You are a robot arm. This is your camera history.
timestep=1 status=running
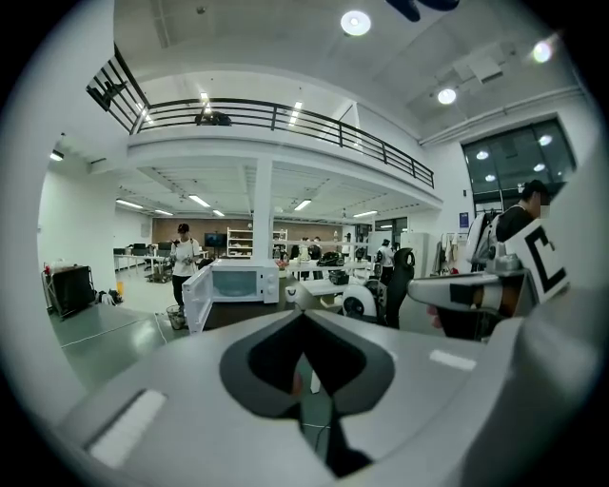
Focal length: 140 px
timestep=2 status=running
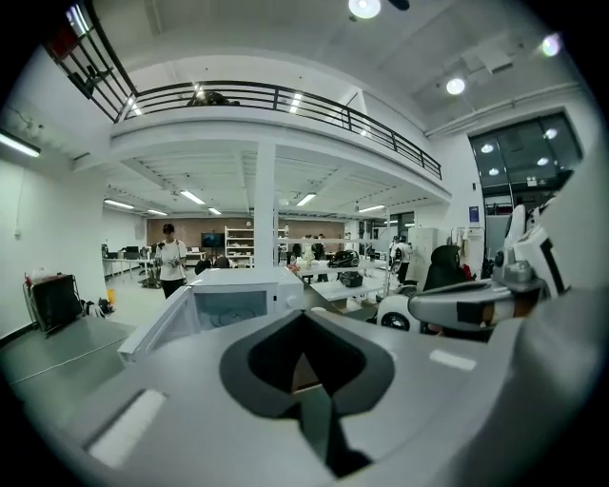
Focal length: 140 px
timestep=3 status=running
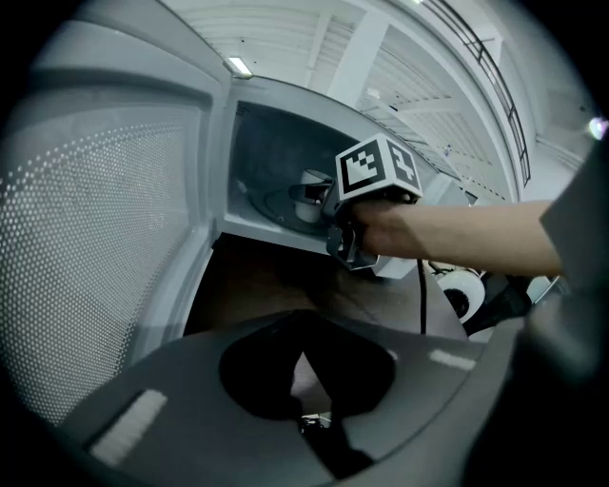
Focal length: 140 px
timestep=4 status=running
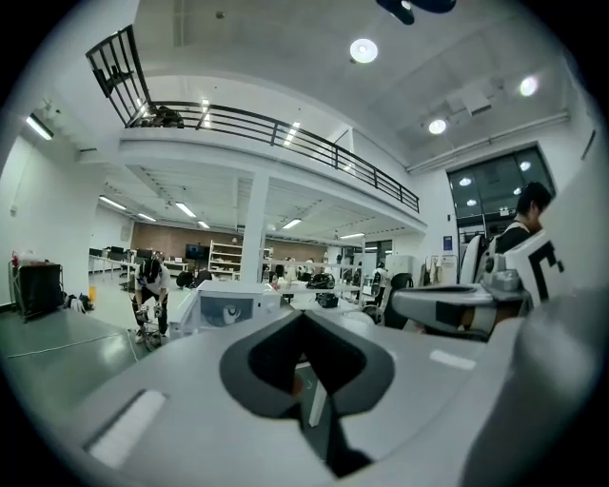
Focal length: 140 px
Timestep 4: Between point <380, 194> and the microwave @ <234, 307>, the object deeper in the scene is point <380, 194>.
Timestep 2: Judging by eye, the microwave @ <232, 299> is 0.62 m from the camera.
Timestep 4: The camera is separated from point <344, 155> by 2.79 m.
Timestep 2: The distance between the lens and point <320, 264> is 2.17 m.
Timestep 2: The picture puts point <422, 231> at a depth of 3.78 m.
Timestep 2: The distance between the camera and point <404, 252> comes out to 3.82 m.
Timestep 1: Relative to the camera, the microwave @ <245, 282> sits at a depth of 0.86 m.
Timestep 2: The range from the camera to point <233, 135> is 1.31 m.
